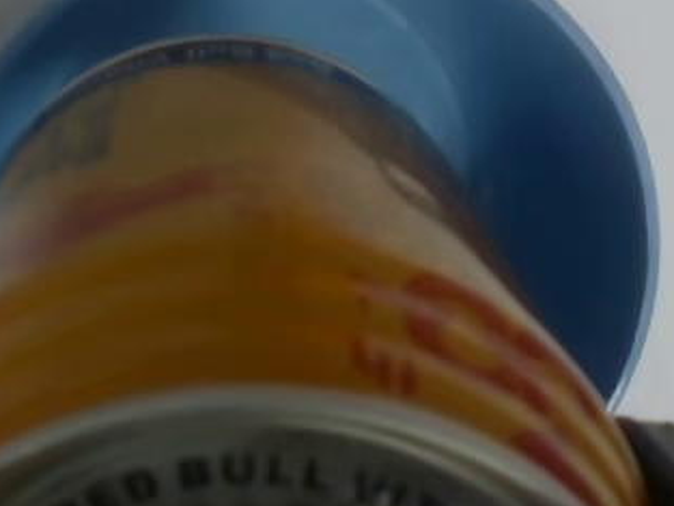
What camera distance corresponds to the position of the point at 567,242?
0.22 metres

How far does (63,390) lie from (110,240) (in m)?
0.02

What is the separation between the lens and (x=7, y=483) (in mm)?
76

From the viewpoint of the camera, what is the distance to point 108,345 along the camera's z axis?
8.0cm

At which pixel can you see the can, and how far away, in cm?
(244, 405), 7.5 cm

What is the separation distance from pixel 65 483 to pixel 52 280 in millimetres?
17

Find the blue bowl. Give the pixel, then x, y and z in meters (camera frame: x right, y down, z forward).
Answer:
[545, 123], at (0.035, -0.022, 0.226)

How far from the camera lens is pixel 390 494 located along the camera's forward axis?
79mm

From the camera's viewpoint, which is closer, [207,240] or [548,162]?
[207,240]

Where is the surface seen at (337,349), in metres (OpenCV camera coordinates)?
(0.000, 0.006, 0.081)

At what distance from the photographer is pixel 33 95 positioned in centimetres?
22.7

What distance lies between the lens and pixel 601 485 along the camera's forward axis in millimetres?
95

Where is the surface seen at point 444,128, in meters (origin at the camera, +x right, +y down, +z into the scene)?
(0.019, -0.023, 0.239)

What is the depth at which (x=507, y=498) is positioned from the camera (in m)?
0.08

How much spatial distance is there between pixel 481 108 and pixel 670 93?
0.05 m

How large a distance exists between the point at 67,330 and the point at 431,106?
0.533 ft

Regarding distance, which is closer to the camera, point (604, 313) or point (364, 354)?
point (364, 354)

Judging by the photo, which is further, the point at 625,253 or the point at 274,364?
the point at 625,253

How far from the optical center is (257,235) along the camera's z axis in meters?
0.09
